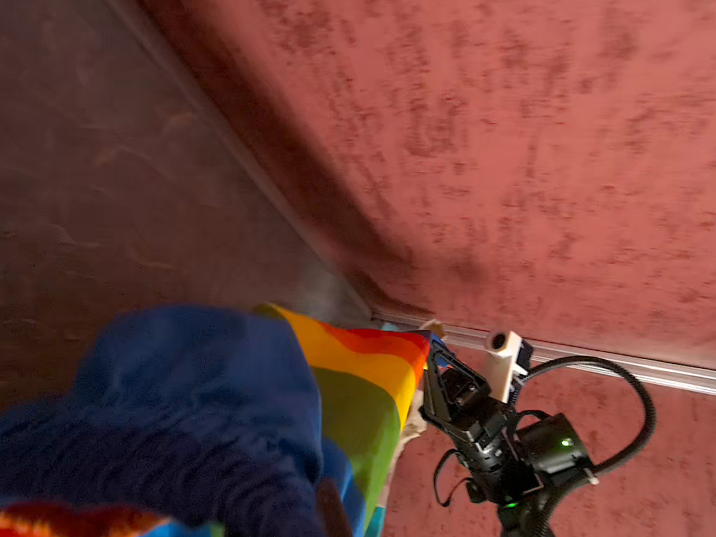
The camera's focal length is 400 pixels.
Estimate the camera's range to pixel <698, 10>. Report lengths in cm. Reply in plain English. The depth is 24.0 centimeters.
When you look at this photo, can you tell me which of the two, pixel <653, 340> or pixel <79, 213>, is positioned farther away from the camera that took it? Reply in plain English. The farther one is pixel <653, 340>.
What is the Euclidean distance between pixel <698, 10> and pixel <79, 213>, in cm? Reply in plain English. It's about 38.1 centimeters.
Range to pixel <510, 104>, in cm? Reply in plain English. Depth: 32.3 centimeters.
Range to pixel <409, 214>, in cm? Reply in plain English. Roughly 51.2 centimeters.
